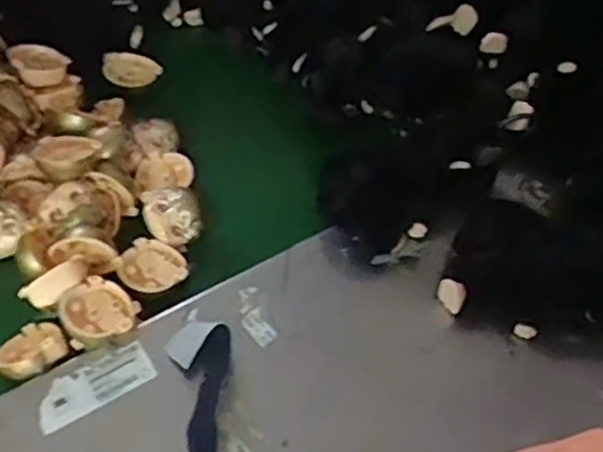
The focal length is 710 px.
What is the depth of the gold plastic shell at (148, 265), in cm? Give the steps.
Opposite edges: (115, 265), (188, 265)
Actual size ≈ 5.5 cm
Size in the image = 188 - 115 = 73 px
Depth = focal length × actual size / size in the image = 710 × 5.5 / 73 = 53.5 cm
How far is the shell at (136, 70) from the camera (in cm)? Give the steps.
Opposite edges: (102, 62), (163, 72)
Actual size ≈ 5.8 cm
Size in the image = √((163 - 102)² + (72 - 62)²) = 62 px
Depth = focal length × actual size / size in the image = 710 × 5.8 / 62 = 66.4 cm
